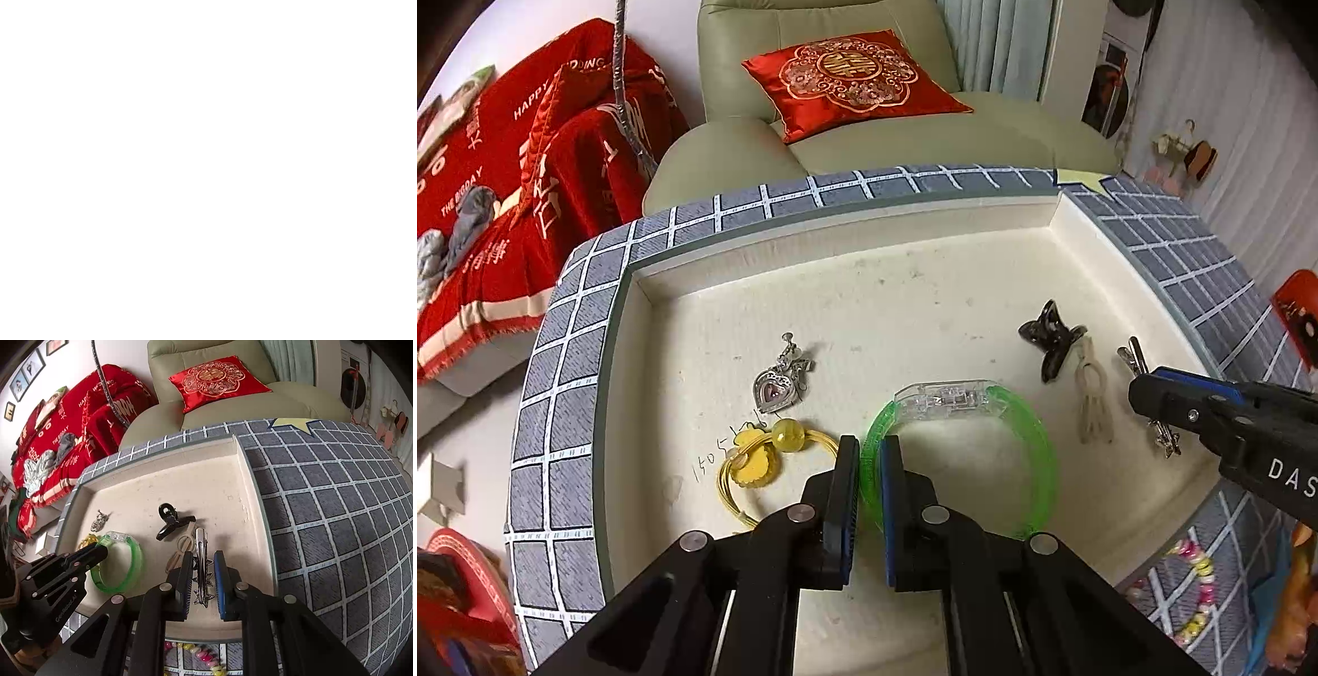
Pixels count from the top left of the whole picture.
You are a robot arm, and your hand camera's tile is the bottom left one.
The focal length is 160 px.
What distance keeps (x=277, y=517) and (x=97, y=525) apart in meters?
0.237

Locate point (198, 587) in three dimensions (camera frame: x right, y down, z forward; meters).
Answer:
(-0.003, 0.056, 0.117)

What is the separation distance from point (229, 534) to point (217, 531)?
0.48 inches

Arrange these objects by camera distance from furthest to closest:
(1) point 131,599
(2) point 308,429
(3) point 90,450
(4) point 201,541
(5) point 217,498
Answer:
(3) point 90,450 > (2) point 308,429 > (5) point 217,498 > (4) point 201,541 > (1) point 131,599

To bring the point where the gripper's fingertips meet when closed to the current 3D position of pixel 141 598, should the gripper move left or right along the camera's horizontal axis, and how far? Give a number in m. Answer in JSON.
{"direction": "left", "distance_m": 0.034}

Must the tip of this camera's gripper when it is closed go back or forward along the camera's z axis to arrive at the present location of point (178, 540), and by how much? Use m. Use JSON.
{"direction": "forward", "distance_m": 0.029}

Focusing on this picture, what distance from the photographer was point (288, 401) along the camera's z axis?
42.5cm

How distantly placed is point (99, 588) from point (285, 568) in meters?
0.193

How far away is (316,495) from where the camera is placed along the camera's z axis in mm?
146

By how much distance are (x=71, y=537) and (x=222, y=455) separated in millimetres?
280

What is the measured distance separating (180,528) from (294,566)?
12.0cm

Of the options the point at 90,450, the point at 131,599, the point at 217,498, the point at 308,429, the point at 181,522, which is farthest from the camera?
the point at 90,450

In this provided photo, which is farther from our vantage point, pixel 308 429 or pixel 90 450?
pixel 90 450

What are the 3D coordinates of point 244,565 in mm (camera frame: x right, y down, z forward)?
(37, 44, 133)

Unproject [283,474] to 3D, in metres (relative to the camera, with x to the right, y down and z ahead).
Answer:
(0.099, -0.052, 0.172)

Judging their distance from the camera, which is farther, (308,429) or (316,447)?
(308,429)

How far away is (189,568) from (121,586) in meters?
0.088

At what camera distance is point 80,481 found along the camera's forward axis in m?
0.307

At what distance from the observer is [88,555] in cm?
14.0

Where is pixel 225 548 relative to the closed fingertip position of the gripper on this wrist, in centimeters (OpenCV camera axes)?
(2.0, -0.6, 1.6)

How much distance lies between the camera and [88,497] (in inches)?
9.91

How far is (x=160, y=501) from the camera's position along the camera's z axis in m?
0.194

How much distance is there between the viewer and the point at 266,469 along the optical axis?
181 millimetres

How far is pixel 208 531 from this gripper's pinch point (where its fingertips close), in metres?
0.037

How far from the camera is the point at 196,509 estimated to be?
17.4 centimetres

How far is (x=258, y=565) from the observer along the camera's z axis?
0.130 m

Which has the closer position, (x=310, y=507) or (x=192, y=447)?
(x=310, y=507)
